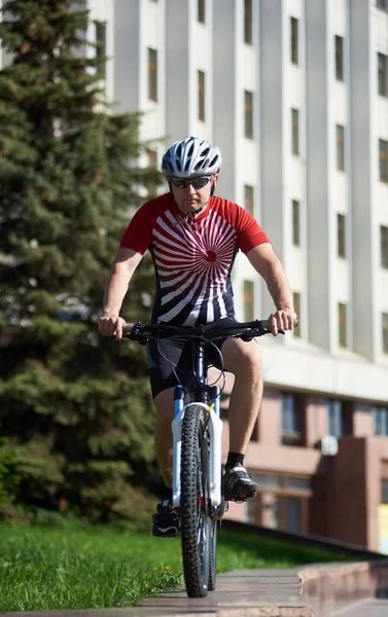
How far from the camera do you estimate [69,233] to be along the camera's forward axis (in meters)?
34.9

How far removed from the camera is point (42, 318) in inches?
1337

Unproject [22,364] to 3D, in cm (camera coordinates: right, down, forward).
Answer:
(-286, 93, 3484)

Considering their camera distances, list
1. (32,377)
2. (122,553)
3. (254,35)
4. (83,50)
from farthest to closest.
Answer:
(254,35) → (83,50) → (32,377) → (122,553)

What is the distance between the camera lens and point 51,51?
1477 inches

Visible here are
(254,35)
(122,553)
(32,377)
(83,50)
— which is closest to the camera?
(122,553)

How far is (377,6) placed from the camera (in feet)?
237

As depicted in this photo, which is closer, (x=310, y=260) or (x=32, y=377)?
(x=32, y=377)

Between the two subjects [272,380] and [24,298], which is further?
[272,380]

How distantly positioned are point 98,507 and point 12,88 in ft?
24.3

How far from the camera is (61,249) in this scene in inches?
1383

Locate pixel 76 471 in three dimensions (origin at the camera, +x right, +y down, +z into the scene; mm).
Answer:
(-1903, 2646, 34017)

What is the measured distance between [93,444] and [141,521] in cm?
152

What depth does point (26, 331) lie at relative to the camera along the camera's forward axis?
112 ft

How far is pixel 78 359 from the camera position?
3540 cm

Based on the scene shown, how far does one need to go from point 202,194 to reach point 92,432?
24447 mm

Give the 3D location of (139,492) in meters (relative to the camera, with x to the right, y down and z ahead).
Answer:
(-0.91, 3.08, 35.16)

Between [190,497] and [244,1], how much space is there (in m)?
56.6

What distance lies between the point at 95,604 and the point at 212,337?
1403mm

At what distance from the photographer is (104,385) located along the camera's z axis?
111ft

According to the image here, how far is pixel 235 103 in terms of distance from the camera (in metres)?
62.3

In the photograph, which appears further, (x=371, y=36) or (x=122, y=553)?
(x=371, y=36)

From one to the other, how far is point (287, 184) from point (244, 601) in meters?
55.7
